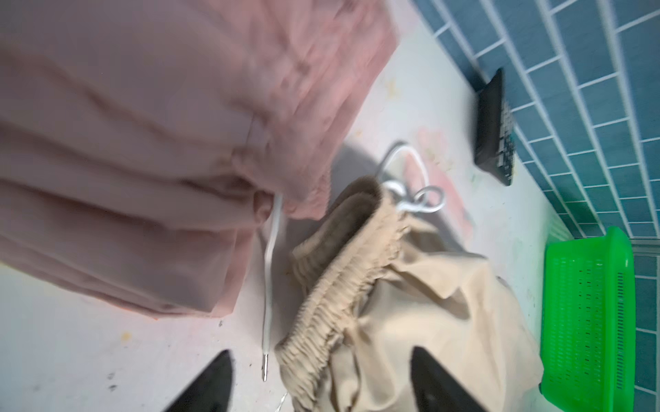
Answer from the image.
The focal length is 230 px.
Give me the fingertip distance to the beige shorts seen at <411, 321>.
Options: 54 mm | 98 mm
98 mm
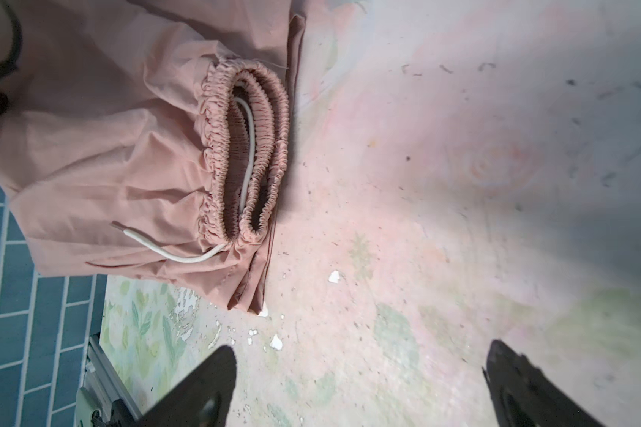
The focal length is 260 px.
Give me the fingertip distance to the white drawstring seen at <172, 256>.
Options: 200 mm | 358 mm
200 mm
